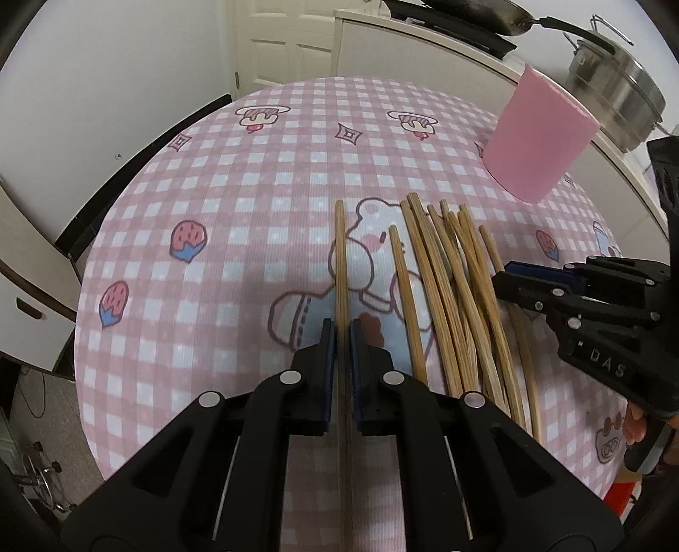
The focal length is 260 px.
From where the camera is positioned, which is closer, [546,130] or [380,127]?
[546,130]

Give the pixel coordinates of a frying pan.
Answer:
[475,13]

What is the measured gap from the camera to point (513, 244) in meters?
0.168

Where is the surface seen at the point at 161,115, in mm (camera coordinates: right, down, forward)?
(-965, -782, 993)

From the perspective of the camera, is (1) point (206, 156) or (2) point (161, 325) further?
(1) point (206, 156)

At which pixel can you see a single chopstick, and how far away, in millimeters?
(340,254), 146 millimeters

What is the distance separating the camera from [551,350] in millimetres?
129

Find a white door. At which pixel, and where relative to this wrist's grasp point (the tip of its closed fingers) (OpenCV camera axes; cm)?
[288,38], offset (-24.3, -105.5, 72.8)

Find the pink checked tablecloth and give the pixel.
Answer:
(238, 178)

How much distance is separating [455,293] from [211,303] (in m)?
0.136

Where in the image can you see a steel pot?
(619, 80)

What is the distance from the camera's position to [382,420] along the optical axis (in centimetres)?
6.4

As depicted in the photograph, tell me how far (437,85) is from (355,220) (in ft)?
1.341

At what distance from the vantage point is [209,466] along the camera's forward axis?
0.043 m

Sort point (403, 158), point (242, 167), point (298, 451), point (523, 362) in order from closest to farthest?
point (298, 451)
point (523, 362)
point (242, 167)
point (403, 158)

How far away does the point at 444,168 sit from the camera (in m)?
0.197

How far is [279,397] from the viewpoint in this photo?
0.067m

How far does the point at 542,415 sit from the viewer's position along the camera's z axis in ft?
0.352

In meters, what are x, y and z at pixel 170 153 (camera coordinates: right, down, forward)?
(-0.148, -0.093, 0.178)

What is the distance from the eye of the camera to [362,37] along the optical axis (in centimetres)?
37.2

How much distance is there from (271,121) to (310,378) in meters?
0.214

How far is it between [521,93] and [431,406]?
9.01 inches
